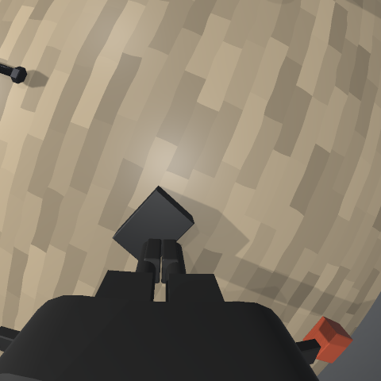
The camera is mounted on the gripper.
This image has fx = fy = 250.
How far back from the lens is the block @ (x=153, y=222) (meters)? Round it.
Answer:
Approximately 0.17 metres.
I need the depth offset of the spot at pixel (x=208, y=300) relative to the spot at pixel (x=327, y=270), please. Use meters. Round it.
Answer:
Approximately -0.12 metres.
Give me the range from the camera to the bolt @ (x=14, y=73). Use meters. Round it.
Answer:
Approximately 0.15 metres.
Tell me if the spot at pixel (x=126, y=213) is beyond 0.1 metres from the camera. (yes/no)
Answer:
Yes.
